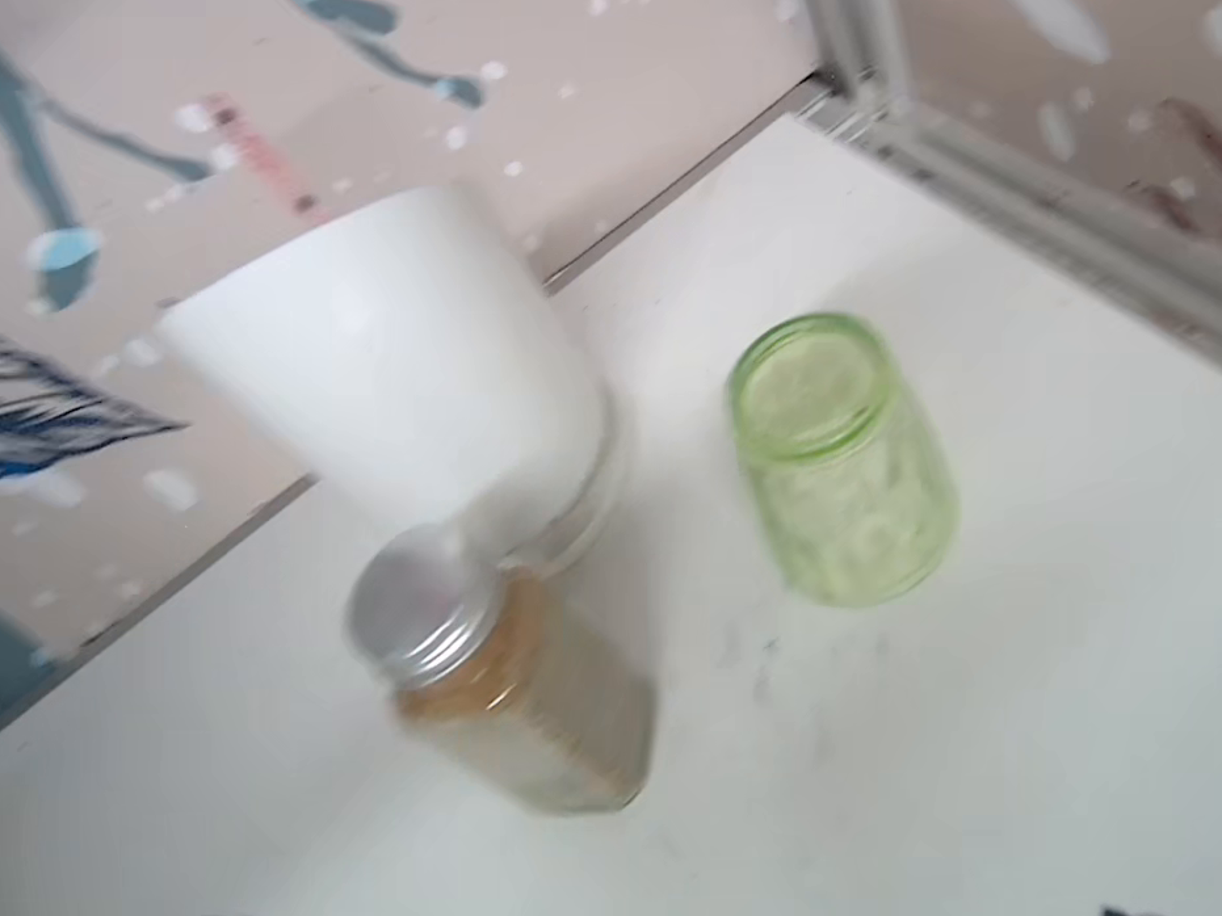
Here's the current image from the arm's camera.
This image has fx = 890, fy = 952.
depth to the small jar at pixel [524, 694] (millimeters):
254
the small jar at pixel [524, 694] width across (millimeters):
54
